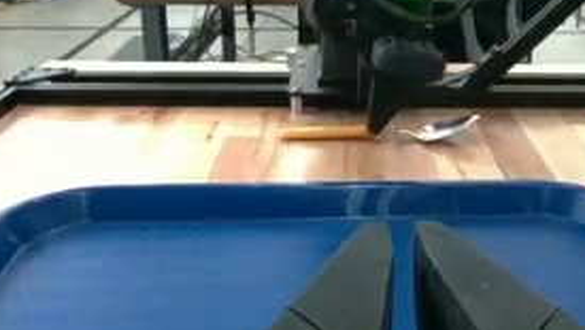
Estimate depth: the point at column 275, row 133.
about 27.4 inches
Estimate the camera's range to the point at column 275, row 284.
about 17.3 inches
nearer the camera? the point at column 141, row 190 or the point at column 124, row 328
the point at column 124, row 328
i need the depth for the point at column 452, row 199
about 19.5 inches
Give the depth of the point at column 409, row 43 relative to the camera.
about 21.6 inches
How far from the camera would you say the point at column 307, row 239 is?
about 19.2 inches
